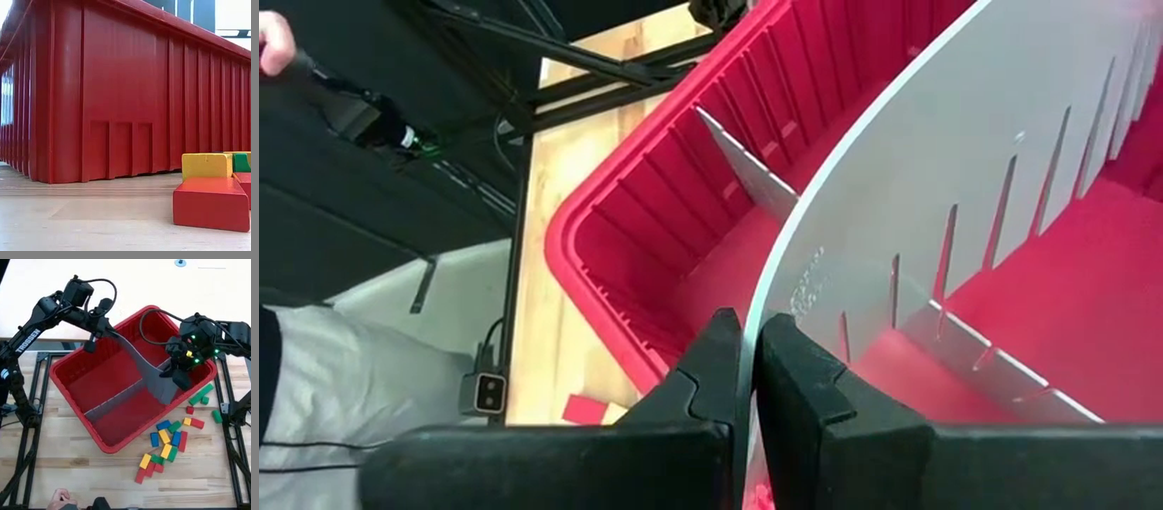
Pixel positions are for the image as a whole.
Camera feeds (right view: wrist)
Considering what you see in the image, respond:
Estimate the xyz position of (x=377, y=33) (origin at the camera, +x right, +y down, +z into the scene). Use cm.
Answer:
(-50.9, -34.0, 70.4)

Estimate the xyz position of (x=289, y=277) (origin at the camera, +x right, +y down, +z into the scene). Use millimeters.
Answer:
(-1656, 91, 1809)

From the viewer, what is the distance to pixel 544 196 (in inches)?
27.63

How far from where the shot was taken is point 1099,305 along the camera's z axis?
396 millimetres

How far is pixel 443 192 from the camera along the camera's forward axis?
155.7 cm

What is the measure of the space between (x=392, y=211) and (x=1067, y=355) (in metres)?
1.881

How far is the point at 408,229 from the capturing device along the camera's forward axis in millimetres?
1700

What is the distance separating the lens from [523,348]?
1.972 feet

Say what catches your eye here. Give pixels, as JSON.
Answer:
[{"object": "bowed grey panel", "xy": [937, 213]}]

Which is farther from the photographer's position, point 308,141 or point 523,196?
point 308,141

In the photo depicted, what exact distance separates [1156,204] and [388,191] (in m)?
1.831

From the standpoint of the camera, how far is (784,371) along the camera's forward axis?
2.90 inches

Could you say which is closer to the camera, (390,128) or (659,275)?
(659,275)

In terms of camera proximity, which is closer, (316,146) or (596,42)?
(596,42)

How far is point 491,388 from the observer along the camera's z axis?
1.808 feet

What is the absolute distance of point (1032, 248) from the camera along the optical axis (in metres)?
0.438

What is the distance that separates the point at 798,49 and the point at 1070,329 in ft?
1.157

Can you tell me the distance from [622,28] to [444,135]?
1.217ft
